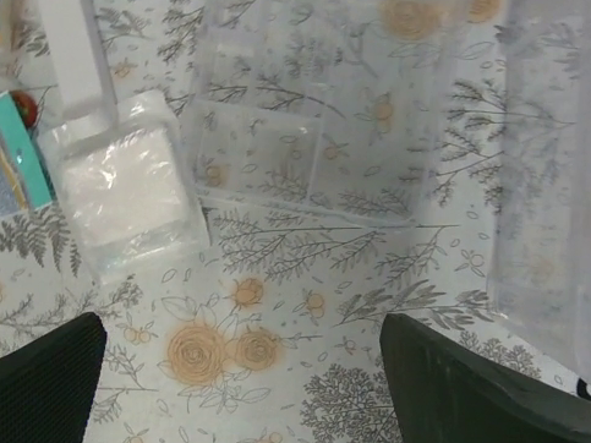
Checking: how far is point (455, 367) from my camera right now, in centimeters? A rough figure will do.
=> 10 centimeters
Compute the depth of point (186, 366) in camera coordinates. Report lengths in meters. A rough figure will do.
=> 0.35 meters
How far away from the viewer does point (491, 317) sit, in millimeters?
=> 349 millimeters
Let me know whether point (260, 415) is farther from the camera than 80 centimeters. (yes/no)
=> no
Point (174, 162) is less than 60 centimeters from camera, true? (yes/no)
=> yes
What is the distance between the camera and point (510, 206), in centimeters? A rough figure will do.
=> 35 centimeters
